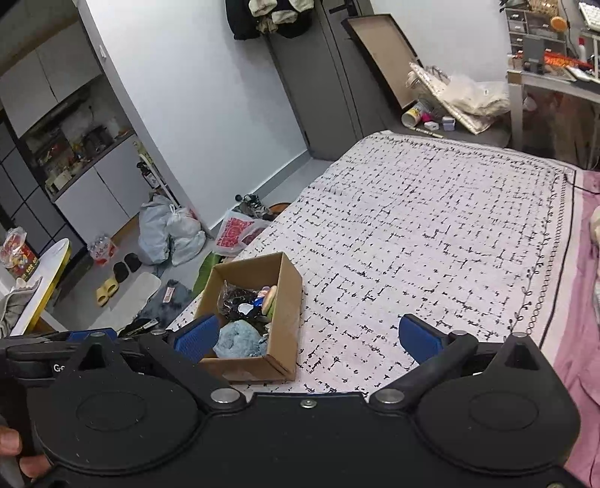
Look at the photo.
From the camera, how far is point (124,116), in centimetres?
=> Its depth is about 196.9 centimetres.
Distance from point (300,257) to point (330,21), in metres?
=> roughly 1.254 metres
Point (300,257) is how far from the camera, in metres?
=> Approximately 0.587 metres.
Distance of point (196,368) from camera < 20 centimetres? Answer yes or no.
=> yes
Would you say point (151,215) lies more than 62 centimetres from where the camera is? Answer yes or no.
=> yes
